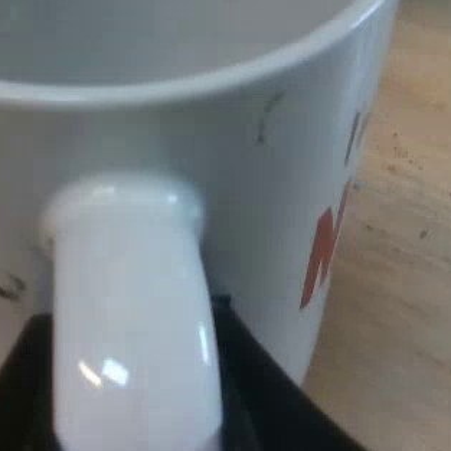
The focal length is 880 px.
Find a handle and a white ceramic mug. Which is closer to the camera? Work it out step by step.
Handle: at (136, 352), depth ≈ 8.5 cm
White ceramic mug: at (104, 29), depth ≈ 17.4 cm
Compare the depths: 8.5 < 17.4
Answer: handle
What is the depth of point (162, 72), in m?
0.17
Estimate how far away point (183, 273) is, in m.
0.09
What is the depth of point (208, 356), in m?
0.09
